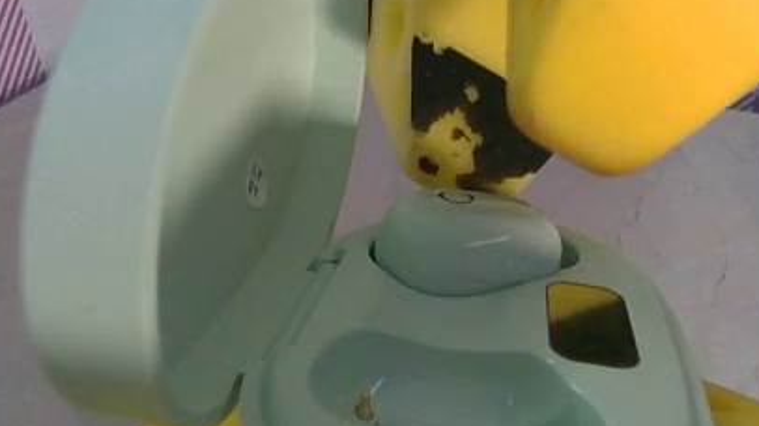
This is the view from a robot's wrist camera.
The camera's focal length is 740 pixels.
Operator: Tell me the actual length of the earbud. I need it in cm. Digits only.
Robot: 2.1
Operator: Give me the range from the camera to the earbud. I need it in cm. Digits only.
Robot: 7.8
